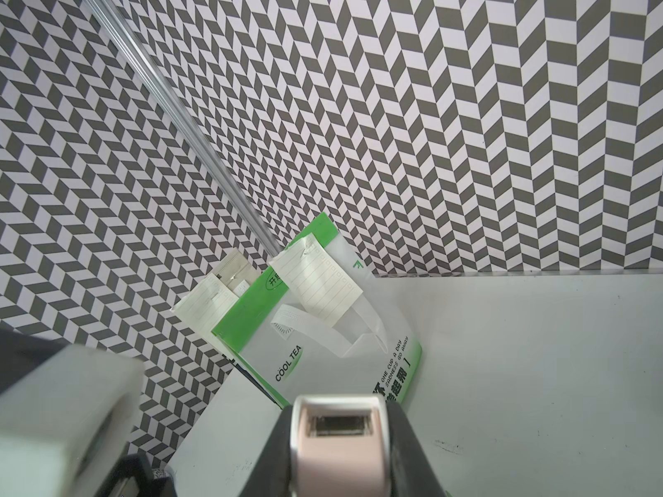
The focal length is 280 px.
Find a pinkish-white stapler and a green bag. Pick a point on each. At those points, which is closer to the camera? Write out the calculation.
Pinkish-white stapler: pixel (337, 460), depth ≈ 6.9 cm
Green bag: pixel (319, 344), depth ≈ 32.5 cm
Comparison: 6.9 < 32.5
Answer: pinkish-white stapler
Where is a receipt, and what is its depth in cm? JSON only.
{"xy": [315, 283], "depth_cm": 34.1}
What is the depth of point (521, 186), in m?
0.386
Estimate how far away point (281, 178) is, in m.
0.610
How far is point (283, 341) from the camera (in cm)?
30.9
